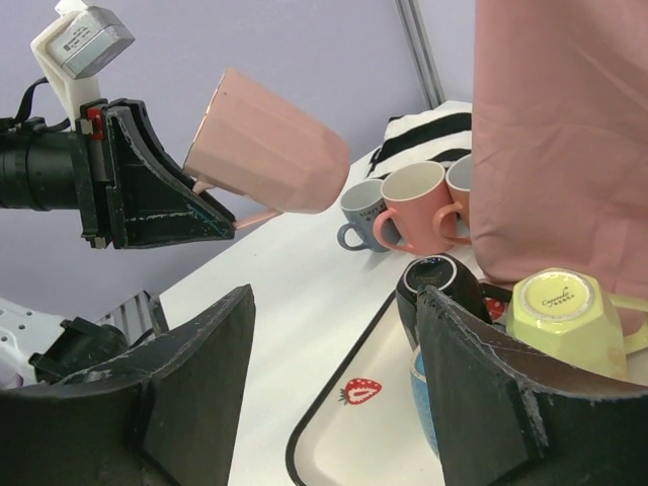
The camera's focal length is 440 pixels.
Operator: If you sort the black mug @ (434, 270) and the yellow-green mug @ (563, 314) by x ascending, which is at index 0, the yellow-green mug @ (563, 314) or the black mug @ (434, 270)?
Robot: the black mug
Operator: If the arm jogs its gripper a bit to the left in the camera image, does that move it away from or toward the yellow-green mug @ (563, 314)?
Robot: away from
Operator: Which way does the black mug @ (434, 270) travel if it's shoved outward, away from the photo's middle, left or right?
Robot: right
